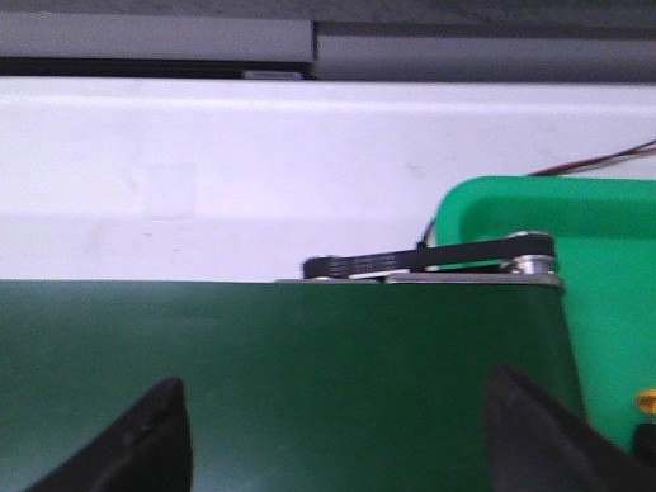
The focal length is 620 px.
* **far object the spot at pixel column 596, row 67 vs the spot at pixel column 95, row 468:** The spot at pixel column 596, row 67.
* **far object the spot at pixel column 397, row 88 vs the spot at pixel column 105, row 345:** The spot at pixel column 397, row 88.
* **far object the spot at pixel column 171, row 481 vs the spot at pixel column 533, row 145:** The spot at pixel column 533, row 145.
